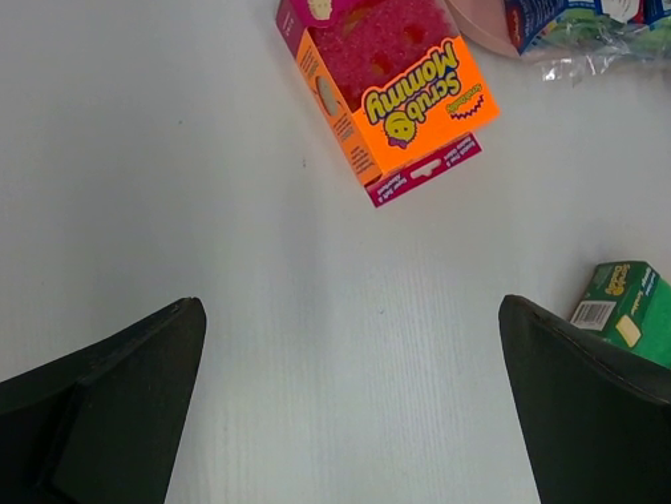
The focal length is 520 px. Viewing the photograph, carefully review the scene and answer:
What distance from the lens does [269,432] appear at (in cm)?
33.9

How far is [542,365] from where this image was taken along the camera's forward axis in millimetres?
114

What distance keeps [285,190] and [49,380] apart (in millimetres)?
275

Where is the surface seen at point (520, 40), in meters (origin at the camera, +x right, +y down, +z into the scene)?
(0.133, -0.152, 0.367)

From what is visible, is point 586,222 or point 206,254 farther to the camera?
point 586,222

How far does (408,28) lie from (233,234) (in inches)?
7.17

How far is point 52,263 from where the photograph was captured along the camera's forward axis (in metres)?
0.314

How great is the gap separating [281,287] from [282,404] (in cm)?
7.7

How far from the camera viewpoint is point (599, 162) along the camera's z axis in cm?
42.9

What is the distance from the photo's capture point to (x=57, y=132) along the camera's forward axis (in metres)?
0.320

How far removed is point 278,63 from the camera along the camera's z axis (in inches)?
14.20

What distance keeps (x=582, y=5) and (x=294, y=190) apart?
0.717 ft

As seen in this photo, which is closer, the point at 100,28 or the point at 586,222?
the point at 100,28

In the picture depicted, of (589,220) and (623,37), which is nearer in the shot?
(623,37)

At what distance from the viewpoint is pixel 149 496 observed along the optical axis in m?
0.113

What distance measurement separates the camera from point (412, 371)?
37.0 centimetres

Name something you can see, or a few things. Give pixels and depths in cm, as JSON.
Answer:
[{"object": "green-and-orange pack", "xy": [654, 325], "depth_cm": 37.1}, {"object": "orange-and-magenta pack", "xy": [395, 76], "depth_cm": 34.1}, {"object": "table", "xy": [351, 307], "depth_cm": 36.1}]

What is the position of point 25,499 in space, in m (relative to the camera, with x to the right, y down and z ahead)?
(-0.042, 0.034, 0.071)
